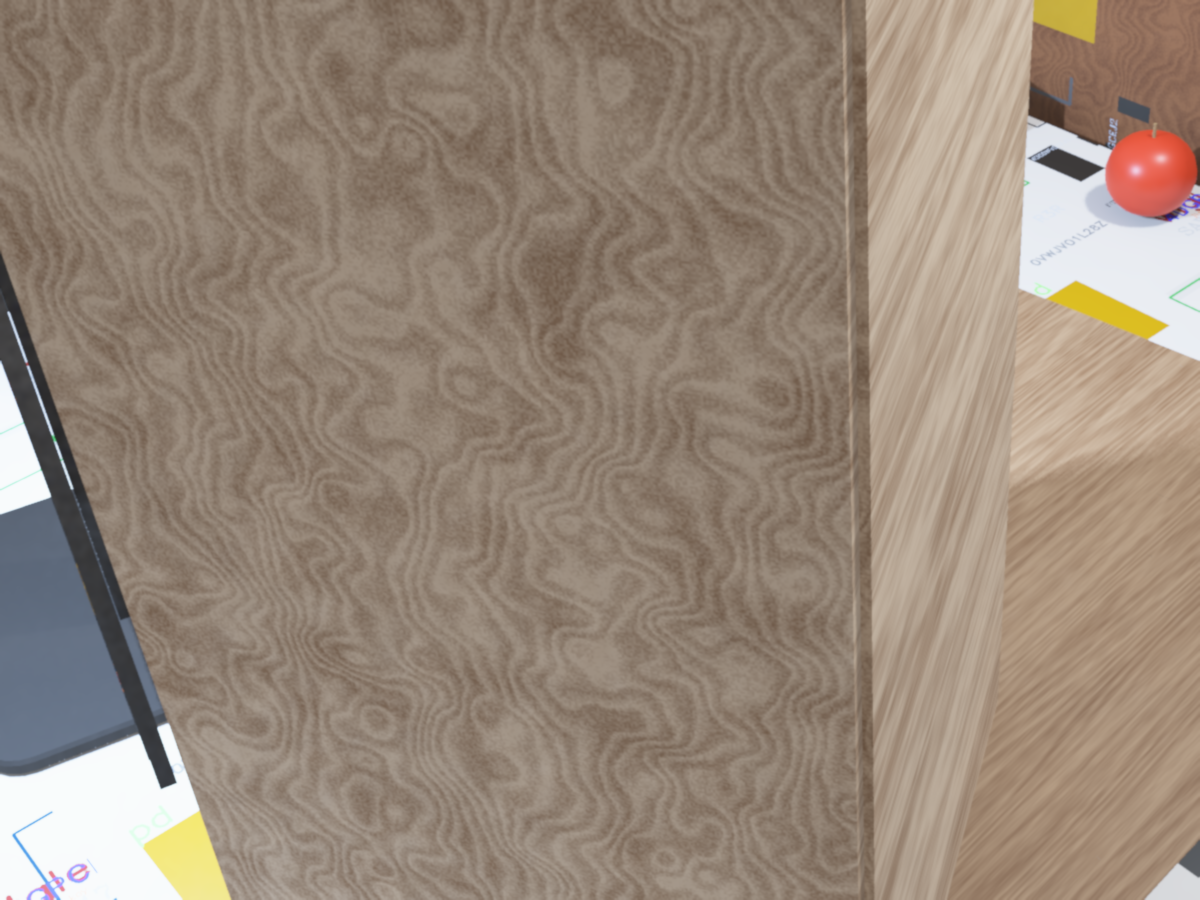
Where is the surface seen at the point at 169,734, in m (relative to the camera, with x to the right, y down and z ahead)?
(-0.229, 0.151, 0.972)

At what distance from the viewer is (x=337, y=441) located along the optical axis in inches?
22.35

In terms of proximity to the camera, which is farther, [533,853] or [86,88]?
[533,853]

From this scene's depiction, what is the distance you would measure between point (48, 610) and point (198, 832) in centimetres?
19.9

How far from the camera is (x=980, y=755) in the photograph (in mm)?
890

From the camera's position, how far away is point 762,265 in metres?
0.47

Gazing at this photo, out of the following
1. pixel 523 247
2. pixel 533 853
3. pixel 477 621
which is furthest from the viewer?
pixel 533 853

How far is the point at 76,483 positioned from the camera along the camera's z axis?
3.188ft

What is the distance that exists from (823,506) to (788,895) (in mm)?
180

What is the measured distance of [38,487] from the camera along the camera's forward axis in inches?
45.43

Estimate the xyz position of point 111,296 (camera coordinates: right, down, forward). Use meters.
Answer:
(-0.150, -0.047, 0.562)

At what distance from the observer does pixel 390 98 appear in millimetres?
479

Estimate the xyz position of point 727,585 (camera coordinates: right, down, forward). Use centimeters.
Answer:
(3.8, 4.1, 54.8)

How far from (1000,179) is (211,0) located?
320 millimetres

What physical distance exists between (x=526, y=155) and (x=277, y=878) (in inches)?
15.00

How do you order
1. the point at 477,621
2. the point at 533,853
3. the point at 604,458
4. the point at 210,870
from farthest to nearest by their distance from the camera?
the point at 210,870
the point at 533,853
the point at 477,621
the point at 604,458

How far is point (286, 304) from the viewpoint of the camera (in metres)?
0.54

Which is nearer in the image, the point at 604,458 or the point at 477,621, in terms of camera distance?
the point at 604,458

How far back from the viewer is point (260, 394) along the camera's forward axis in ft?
1.86

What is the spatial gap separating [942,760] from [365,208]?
0.38 meters

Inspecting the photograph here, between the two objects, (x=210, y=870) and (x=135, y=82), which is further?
(x=210, y=870)

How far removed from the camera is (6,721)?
0.98m

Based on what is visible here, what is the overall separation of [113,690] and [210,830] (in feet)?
0.90
